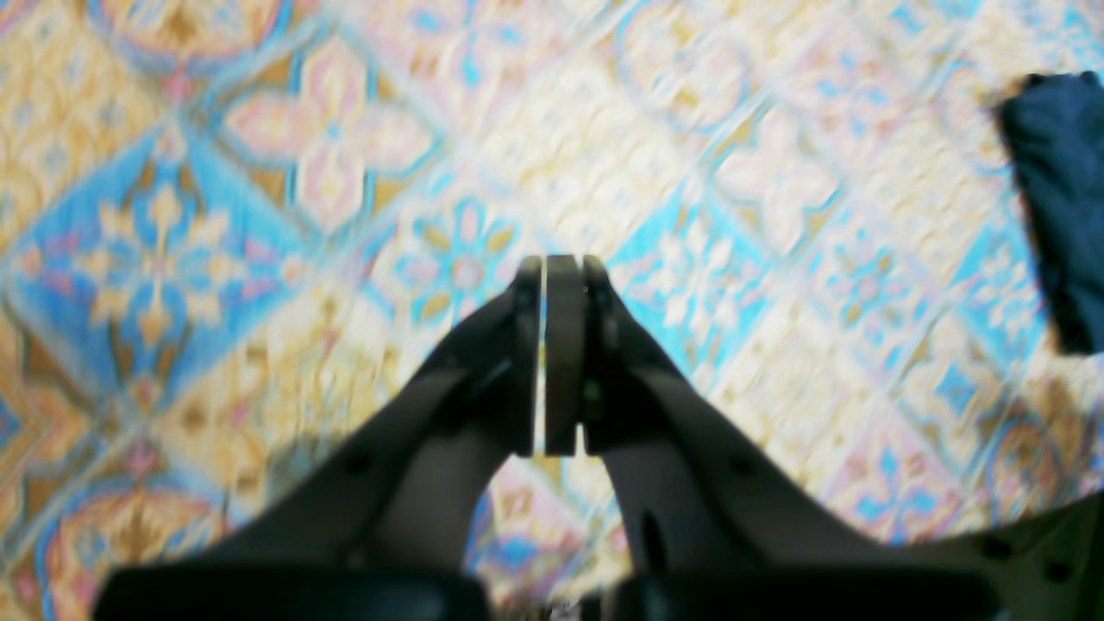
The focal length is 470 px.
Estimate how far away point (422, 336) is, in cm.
21.1
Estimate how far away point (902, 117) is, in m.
0.314
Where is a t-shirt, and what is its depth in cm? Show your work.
Pixel: (1062, 208)
Edge pixels: (1051, 75), (1051, 317)
Apparent size = 317 - 75 = 242 px
True size ≈ 18.6 cm
Distance = focal length × true size / apparent size = 470 × 18.6 / 242 = 36.1 cm
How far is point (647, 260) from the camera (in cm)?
24.8
